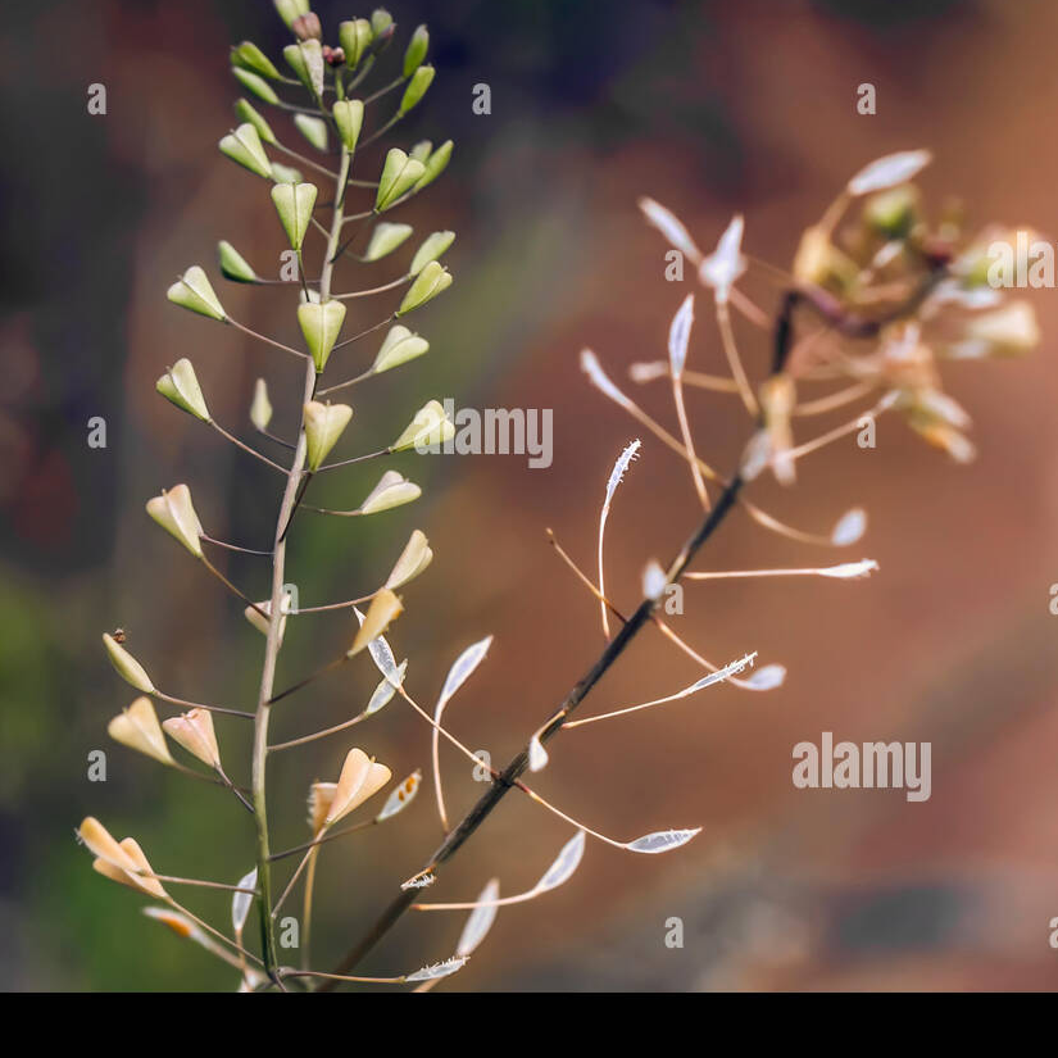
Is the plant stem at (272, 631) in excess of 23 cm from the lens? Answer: no
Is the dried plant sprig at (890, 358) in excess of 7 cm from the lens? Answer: yes
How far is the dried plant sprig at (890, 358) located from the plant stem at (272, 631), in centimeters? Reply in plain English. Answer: In the real scene, the dried plant sprig at (890, 358) and the plant stem at (272, 631) are separated by 7.4 cm, point to point.
